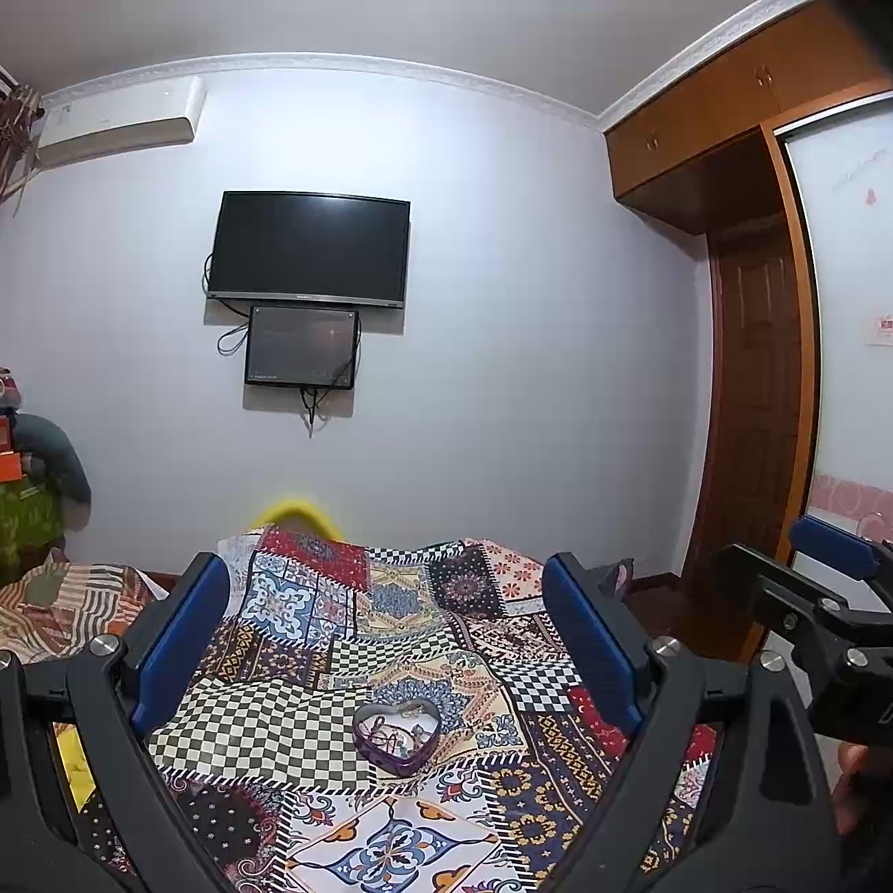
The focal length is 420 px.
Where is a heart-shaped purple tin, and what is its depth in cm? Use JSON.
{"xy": [396, 739], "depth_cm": 37.9}
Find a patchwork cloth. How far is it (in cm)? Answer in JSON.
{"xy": [317, 687], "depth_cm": 51.5}
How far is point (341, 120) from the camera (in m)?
1.400
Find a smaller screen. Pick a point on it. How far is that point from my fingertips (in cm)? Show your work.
Where the fingertips would meet: pixel (385, 553), depth ~ 13.1 cm
Smaller screen: pixel (303, 347), depth ~ 144.2 cm
Ahead = object depth - fingertip depth = 144.2 - 13.1 = 131.1 cm
Right of the fingertips ~ -29.2 cm
Down from the fingertips ~ -37.1 cm
Straight-line distance = sqrt(ahead**2 + right**2 + down**2) = sqrt(131.1**2 + (-29.2)**2 + (-37.1)**2) = 139.3 cm
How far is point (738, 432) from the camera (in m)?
1.545
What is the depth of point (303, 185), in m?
1.424
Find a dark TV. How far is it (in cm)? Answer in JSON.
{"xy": [310, 247], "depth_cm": 140.1}
